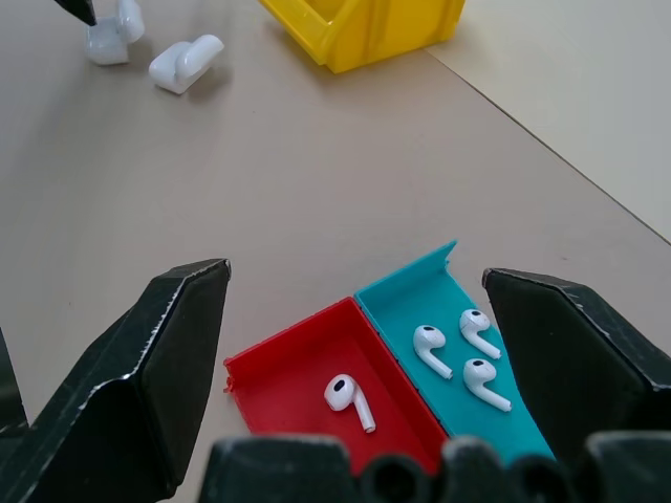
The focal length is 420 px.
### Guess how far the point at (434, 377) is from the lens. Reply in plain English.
The distance from the camera to the point at (434, 377) is 21.0 cm.

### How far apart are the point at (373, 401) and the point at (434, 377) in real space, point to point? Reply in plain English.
The segment joining the point at (373, 401) and the point at (434, 377) has a length of 3.5 cm.

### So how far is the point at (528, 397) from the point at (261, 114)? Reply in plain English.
The 3D distance between the point at (528, 397) and the point at (261, 114) comes to 28.8 cm.

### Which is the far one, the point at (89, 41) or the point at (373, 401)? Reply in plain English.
Comparing how far the point at (89, 41) and the point at (373, 401) are from the camera, the farther is the point at (89, 41).

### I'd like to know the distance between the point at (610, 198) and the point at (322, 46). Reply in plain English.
The real-world distance between the point at (610, 198) and the point at (322, 46) is approximately 23.9 cm.

